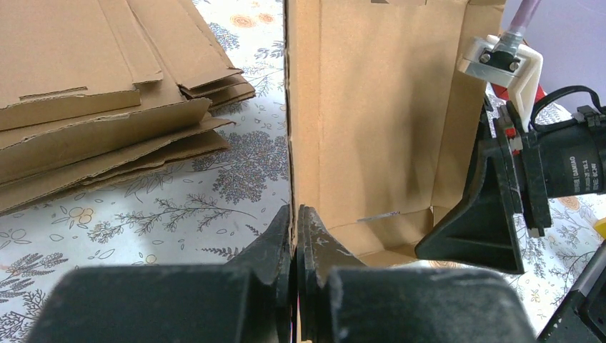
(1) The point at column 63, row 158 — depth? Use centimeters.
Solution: The depth is 22.5 cm.
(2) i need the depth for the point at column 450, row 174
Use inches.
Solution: Looks like 11.7 in.
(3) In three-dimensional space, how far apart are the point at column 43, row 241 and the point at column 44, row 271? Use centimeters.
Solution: My estimate is 2.4 cm.
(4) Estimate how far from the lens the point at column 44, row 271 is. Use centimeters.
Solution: Close to 21.7 cm.
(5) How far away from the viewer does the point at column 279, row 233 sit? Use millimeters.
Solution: Maybe 101 mm.
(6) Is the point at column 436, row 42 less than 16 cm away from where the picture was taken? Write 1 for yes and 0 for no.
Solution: 0
